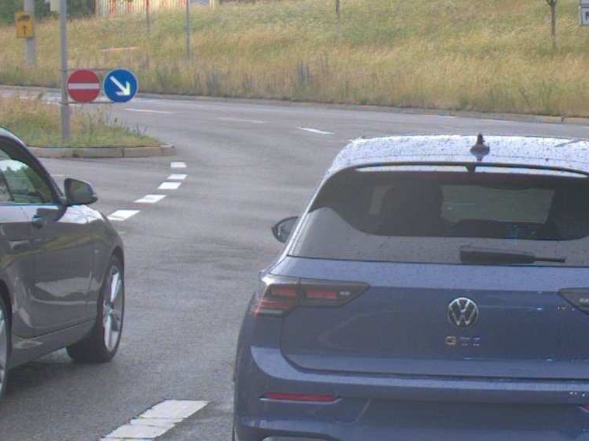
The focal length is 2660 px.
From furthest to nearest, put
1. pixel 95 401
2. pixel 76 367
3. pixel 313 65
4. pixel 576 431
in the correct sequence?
pixel 313 65 → pixel 76 367 → pixel 95 401 → pixel 576 431

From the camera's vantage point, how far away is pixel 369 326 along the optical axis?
901cm

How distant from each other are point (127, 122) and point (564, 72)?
22620 millimetres

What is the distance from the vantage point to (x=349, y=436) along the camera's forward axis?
8959 mm

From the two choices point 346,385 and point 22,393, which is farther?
point 22,393

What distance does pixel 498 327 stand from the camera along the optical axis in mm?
8894

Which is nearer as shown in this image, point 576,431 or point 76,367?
point 576,431

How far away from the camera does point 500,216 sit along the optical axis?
8999mm

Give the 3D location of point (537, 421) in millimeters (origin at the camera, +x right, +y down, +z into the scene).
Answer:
(809, 665, 8858)

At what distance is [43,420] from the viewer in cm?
1289

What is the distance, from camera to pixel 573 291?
8.95 metres

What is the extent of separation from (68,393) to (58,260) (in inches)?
30.4

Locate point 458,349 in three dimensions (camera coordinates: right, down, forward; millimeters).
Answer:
(549, 431, 8940)

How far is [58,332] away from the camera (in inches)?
545

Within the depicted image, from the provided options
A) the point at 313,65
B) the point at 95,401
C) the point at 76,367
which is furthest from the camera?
the point at 313,65

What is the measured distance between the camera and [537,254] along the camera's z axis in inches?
353

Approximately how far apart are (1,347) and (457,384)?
4.19 metres

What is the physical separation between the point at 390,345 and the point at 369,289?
0.67ft

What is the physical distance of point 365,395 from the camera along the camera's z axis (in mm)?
8967

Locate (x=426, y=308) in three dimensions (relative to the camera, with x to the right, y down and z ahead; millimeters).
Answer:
(442, 295, 8931)

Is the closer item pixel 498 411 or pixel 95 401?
pixel 498 411

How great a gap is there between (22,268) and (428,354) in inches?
187

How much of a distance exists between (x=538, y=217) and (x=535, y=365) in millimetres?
500
